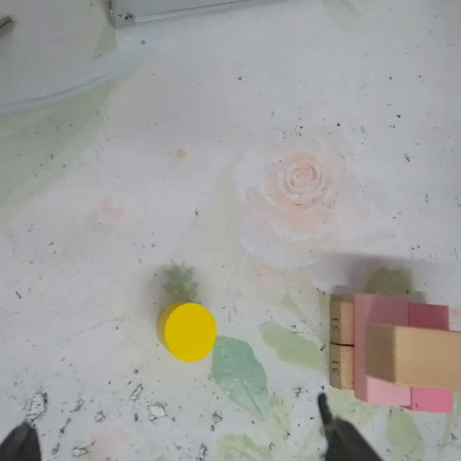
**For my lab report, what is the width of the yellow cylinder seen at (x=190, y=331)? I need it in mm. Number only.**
34

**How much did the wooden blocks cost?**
I can't tell what the blocks cost from a photo.

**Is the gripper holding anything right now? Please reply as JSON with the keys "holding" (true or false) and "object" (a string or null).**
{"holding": false, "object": null}

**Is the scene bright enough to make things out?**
Yes, the scene is well lit and things are easy to make out.

